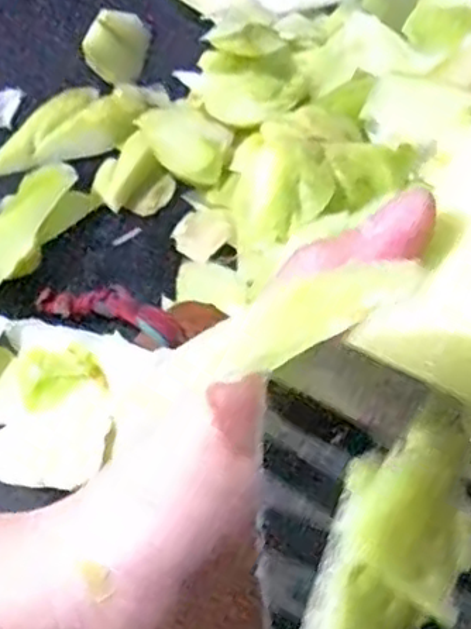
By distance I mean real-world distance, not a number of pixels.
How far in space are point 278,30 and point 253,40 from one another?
1.8 centimetres

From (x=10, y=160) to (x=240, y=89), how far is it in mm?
105

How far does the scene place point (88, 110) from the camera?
1.238ft

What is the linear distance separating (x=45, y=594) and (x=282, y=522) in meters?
0.07

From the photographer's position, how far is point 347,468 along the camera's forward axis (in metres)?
0.13

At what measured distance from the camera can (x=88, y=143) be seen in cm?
37.1

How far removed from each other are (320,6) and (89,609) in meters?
0.34

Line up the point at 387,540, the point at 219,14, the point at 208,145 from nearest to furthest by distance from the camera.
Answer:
the point at 387,540 → the point at 208,145 → the point at 219,14

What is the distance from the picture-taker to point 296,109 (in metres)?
0.36

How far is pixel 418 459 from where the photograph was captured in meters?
0.13

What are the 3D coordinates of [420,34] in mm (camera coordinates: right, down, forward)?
(88, -131, 399)

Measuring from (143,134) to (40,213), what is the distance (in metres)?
0.06

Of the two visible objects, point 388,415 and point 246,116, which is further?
point 246,116

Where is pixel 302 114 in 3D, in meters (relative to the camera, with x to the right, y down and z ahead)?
(0.029, -0.085, 0.361)

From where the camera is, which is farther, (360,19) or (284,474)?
(360,19)

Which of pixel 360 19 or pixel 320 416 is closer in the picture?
pixel 320 416

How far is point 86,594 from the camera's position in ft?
0.55

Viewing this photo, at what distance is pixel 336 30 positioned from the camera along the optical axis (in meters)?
0.40

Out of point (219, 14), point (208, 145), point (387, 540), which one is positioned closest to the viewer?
point (387, 540)

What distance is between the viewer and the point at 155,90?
1.293 ft

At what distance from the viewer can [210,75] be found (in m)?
0.38

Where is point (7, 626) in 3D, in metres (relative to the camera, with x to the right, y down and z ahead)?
(-0.048, 0.066, 0.169)

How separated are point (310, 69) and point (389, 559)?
0.30 metres
